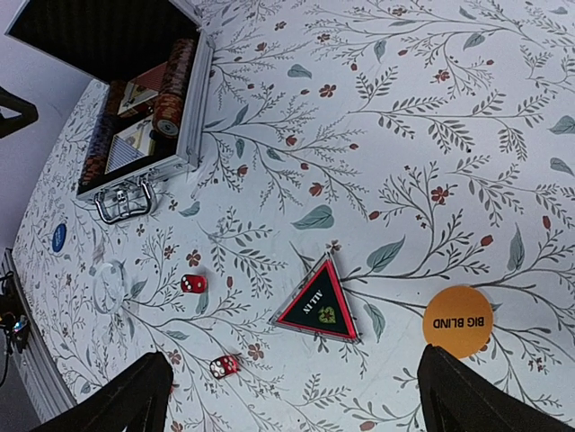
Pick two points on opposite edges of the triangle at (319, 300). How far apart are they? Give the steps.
Real size ~ 5.7 cm
Edge pixels: (313, 333), (329, 255)
Apparent size = sqrt((329 - 313)**2 + (333 - 255)**2) = 80 px
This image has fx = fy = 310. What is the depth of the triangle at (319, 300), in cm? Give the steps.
Depth = focal length * real size / apparent size = 310 * 5.7 / 80 = 22.1 cm
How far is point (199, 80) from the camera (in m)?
0.33
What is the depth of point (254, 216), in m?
0.26
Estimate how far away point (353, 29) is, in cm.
28.5
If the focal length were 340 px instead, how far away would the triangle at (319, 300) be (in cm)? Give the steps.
Depth = focal length * real size / apparent size = 340 * 5.7 / 80 = 24.2 cm
